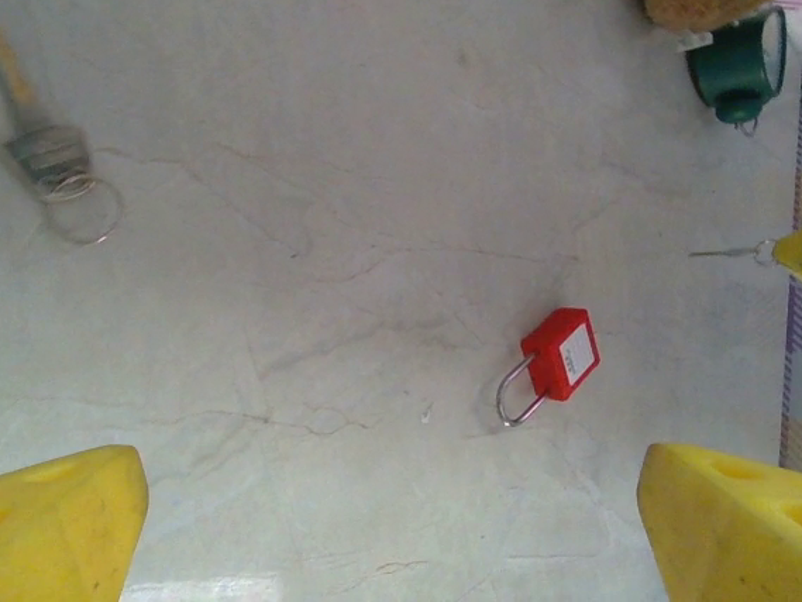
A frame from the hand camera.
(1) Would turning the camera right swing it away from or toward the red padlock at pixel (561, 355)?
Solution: toward
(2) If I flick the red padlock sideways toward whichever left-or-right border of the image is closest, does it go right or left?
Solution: right
